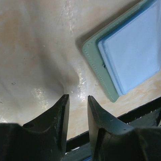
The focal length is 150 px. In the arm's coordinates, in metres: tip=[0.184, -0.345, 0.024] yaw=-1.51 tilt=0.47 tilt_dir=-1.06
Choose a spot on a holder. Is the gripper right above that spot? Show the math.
Holder: pixel (100, 63)
Where the gripper would land: (73, 92)
Error right in the image ≈ 0.029 m
Error up in the image ≈ 0.032 m
Image right, in the arm's axes = (cos(yaw), sin(yaw)) = (cos(-1.51), sin(-1.51)) = (0.061, -0.998)
Image up, in the arm's axes = (-sin(yaw), cos(yaw)) = (0.998, 0.061)
Move = error right · image right + error up · image up = 0.029 · (0.061, -0.998) + 0.032 · (0.998, 0.061) = (0.034, -0.027) m
New position = tip + move = (0.184, -0.345) + (0.034, -0.027) = (0.218, -0.372) m
Length of the move = √(0.034² + (-0.027)²) = 0.043 m
Lined up (within 0.02 m)? 0.043 ≥ 0.02, so no
